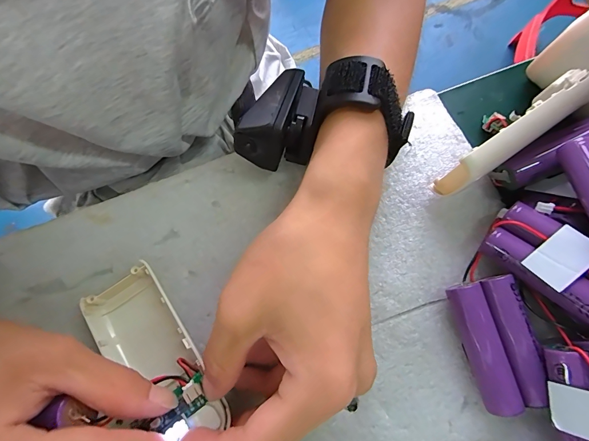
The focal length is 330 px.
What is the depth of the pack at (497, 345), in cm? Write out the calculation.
Opposite edges: (477, 281), (521, 413)
Real size ≈ 7.5 cm
Size in pixels = √((521 - 477)² + (413 - 281)²) = 139 px
Depth = focal length × real size / size in pixels = 330 × 7.5 / 139 = 17.8 cm
